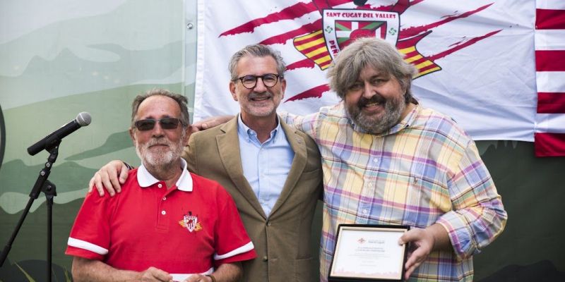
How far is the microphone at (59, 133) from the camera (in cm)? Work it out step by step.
Opposite edges: (28, 154), (90, 114)
Real span across the view ≈ 37.2 cm
Apparent span = sqrt((90 - 28)^2 + (154 - 114)^2) = 74 px
Focal length ≈ 560 px
Depth = focal length * real span / apparent span = 560 * 37.2 / 74 = 281.5 cm
